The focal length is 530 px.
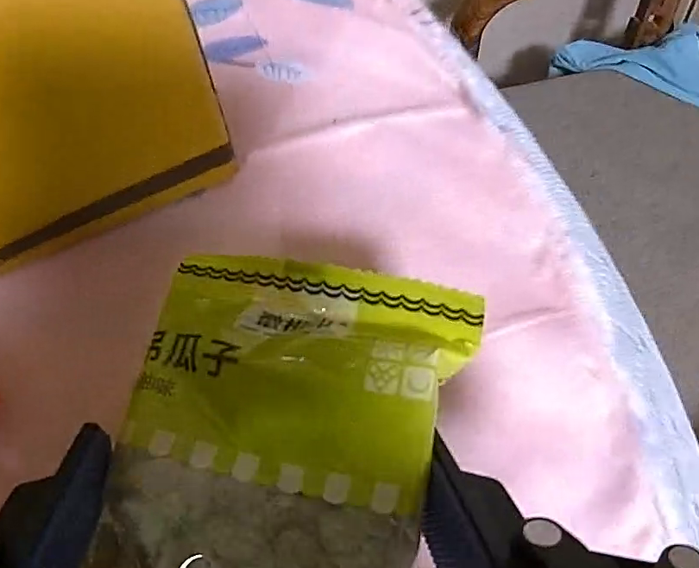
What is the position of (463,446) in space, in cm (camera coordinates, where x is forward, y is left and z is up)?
(14.6, -3.4, -4.6)

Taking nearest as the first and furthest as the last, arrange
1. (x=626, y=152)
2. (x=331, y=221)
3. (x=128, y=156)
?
1. (x=128, y=156)
2. (x=331, y=221)
3. (x=626, y=152)

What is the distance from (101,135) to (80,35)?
36 mm

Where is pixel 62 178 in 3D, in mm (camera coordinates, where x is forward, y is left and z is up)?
(139, 84, 32)

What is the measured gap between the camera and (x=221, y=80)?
20.4 cm

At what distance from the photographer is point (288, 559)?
8.6 cm

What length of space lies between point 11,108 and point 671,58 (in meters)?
0.71

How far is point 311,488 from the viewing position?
0.309 feet

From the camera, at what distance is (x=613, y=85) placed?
0.54m

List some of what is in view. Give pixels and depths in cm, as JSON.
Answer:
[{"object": "wooden chair", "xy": [682, 214], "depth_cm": 46.5}]

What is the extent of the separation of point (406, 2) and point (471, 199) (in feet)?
0.36

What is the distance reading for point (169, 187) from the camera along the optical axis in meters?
0.17

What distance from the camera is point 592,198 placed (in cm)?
47.1

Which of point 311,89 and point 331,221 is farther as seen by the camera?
point 311,89

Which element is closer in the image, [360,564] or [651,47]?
[360,564]

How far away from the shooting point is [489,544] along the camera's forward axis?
7.6 cm

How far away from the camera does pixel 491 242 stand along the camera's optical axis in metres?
0.17

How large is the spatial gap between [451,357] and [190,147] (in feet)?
0.34
